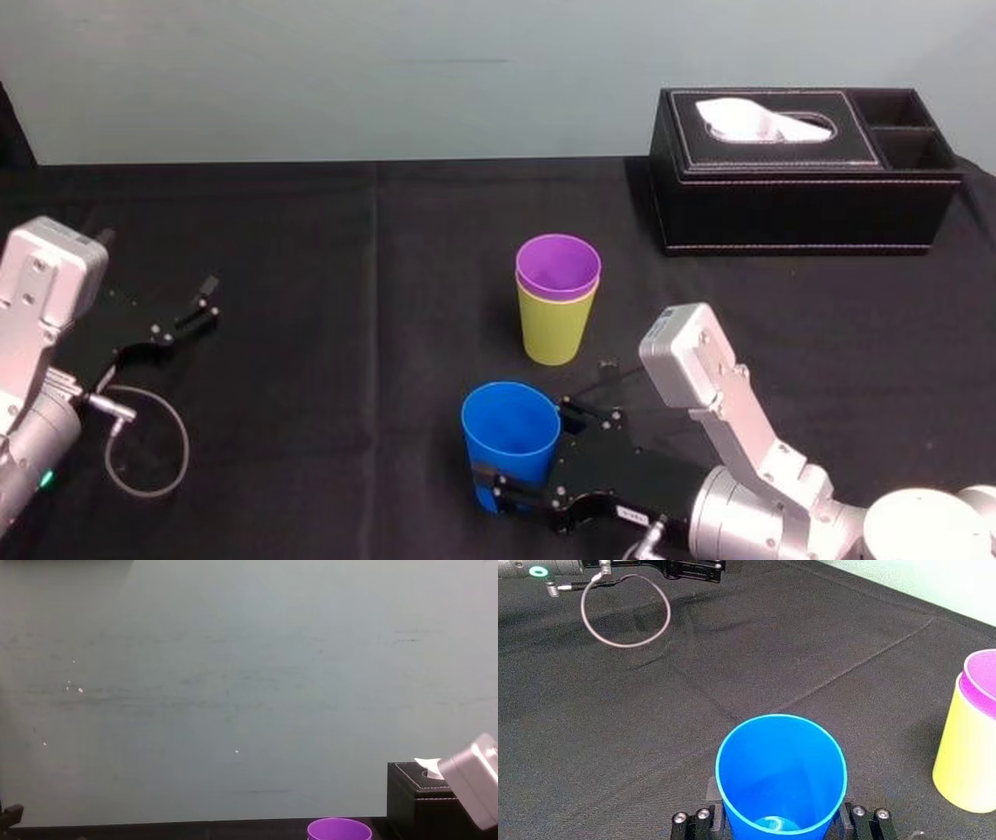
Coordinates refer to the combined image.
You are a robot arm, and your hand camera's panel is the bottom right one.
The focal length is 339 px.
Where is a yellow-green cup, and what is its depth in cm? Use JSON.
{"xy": [979, 765], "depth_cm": 19.5}
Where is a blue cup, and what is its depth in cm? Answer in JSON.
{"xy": [780, 778], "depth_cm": 18.9}
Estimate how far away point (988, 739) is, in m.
0.182
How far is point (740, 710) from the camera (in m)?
0.304
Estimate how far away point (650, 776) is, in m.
0.250
